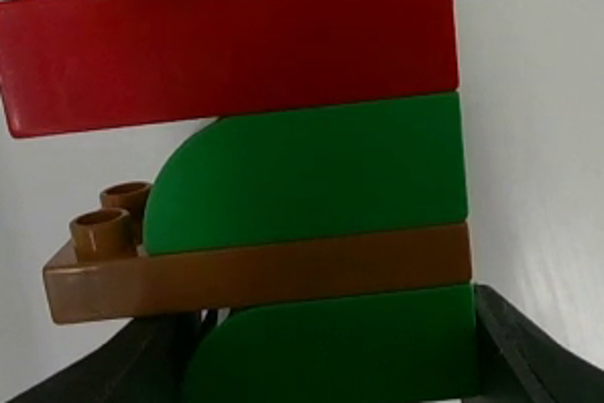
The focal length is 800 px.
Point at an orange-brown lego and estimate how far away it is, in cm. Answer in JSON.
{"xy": [129, 283], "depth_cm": 11.8}
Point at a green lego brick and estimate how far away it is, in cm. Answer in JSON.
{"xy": [354, 169], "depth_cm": 11.4}
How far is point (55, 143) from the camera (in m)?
0.29
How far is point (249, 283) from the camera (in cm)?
11.8
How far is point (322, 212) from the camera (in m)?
0.12
